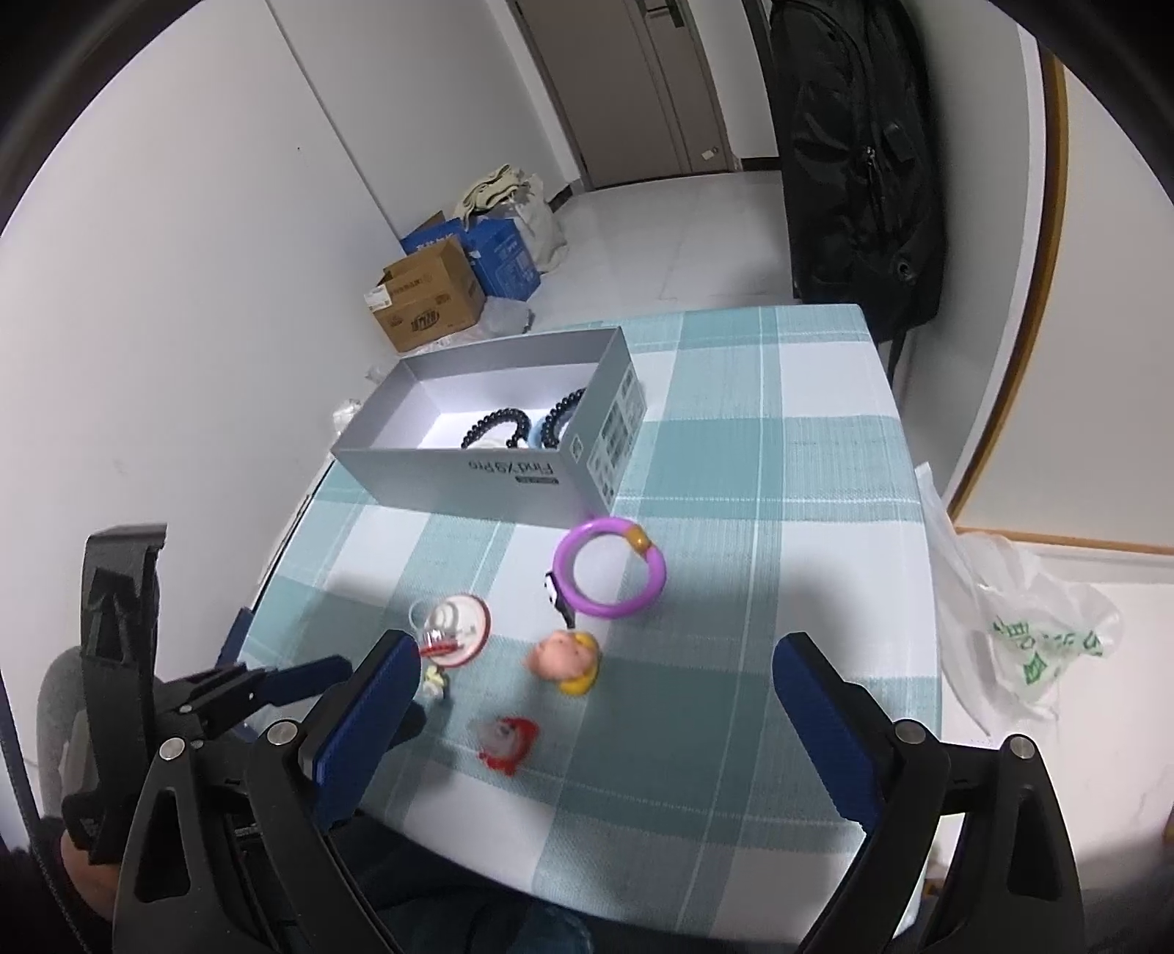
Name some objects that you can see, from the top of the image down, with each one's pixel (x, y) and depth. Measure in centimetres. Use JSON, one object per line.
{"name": "white plastic bag", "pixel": [538, 227], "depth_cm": 136.9}
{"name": "blue box", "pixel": [497, 252], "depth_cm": 119.3}
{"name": "brown cardboard box", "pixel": [433, 293], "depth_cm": 101.5}
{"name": "white plastic bag", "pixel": [500, 317], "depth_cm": 115.2}
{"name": "black coiled hair tie", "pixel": [519, 417], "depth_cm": 30.2}
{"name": "black coiled hair tie", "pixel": [549, 437], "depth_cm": 27.5}
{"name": "gray cardboard box", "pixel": [402, 446], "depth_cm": 32.0}
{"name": "purple ring", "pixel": [568, 550], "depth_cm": 21.7}
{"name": "yellow toy figurine", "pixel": [570, 660], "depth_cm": 17.6}
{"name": "red toy figurine", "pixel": [504, 743], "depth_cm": 17.0}

